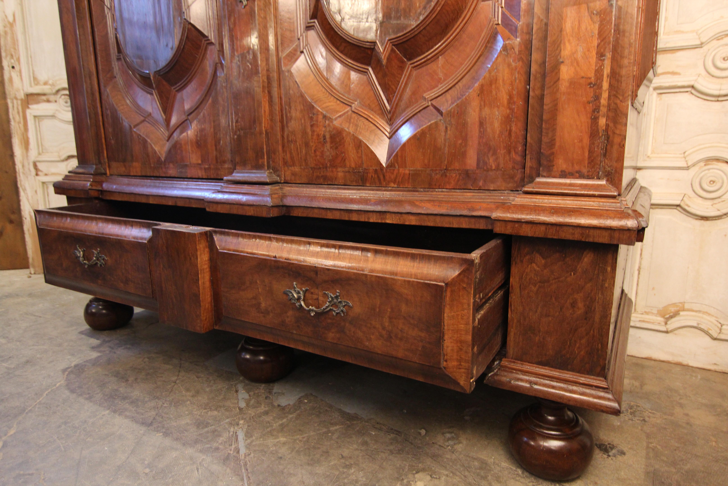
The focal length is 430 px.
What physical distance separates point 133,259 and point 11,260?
74.7 inches

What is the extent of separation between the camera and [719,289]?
1213mm

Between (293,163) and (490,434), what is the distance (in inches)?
28.9

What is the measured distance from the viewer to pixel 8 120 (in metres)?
2.22

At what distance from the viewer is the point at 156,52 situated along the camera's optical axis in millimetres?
1202

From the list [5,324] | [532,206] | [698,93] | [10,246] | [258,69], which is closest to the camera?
[532,206]

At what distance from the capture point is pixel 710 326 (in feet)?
4.04

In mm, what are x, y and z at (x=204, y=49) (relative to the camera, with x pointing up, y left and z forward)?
(498, 412, 1113)

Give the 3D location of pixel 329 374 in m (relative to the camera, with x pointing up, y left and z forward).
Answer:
(-0.35, 0.09, 1.14)

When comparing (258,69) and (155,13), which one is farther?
(155,13)

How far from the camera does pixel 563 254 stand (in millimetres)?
723

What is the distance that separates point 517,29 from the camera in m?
0.75

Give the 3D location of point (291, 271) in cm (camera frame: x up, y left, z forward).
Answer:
(-5, 13, 79)

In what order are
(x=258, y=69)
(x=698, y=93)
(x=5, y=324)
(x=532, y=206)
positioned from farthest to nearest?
(x=5, y=324)
(x=698, y=93)
(x=258, y=69)
(x=532, y=206)

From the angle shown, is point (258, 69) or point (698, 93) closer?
point (258, 69)

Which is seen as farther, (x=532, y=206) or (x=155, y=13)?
(x=155, y=13)

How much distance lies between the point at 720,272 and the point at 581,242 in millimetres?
810

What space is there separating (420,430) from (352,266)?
420 millimetres

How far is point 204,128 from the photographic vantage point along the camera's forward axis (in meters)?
1.14

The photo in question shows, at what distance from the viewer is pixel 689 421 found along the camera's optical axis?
3.12ft

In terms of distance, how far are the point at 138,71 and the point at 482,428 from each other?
4.35ft

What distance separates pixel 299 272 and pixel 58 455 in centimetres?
60

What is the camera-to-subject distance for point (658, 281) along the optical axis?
129 cm
